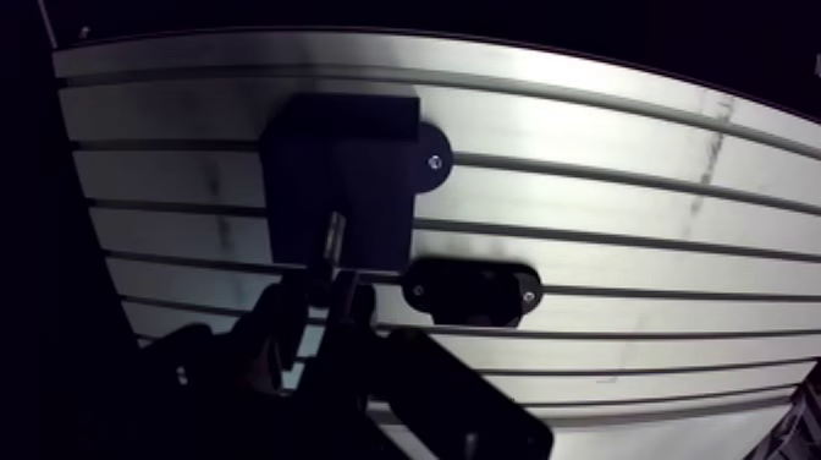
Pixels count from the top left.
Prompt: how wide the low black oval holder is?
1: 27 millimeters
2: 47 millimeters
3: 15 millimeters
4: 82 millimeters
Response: 2

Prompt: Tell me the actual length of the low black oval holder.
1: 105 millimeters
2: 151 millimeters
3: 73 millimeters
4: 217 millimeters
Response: 1

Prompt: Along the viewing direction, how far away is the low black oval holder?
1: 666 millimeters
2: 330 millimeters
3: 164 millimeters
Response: 2

